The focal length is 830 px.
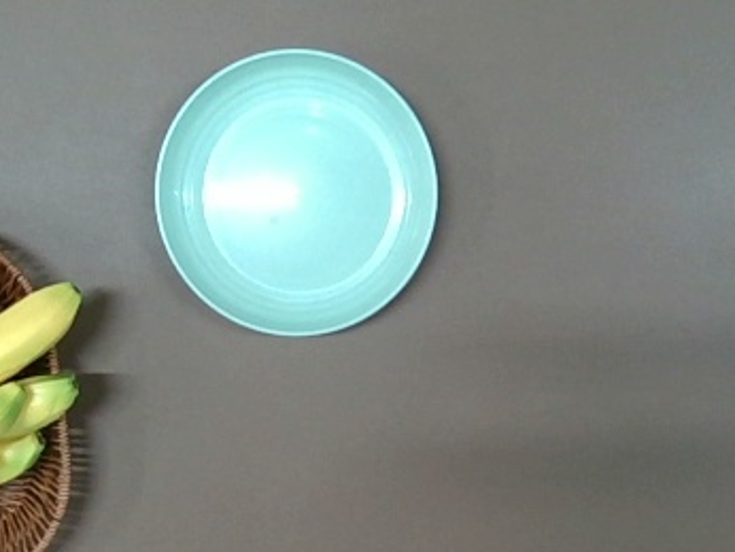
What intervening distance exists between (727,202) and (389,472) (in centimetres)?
31.6

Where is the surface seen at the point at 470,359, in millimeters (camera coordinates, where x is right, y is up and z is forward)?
(76, -63, 613)

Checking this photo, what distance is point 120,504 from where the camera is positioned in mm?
616

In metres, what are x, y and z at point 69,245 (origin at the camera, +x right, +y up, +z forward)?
(-0.222, 0.022, 0.609)

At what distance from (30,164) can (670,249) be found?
1.549ft

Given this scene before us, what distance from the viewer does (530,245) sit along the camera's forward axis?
0.61 m

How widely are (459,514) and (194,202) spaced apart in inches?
12.04

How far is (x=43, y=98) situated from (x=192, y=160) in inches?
4.76

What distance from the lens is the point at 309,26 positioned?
605 mm

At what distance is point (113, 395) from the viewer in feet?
2.01

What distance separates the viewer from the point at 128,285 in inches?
24.03

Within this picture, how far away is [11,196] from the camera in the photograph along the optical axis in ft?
1.99

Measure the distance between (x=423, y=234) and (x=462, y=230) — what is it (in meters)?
0.04

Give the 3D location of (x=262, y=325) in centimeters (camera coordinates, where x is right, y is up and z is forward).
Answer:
(-7.6, -3.7, 59.1)

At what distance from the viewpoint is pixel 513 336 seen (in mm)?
613

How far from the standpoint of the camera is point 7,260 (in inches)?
22.62

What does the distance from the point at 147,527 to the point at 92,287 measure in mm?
189

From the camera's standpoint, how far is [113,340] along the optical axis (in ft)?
2.01
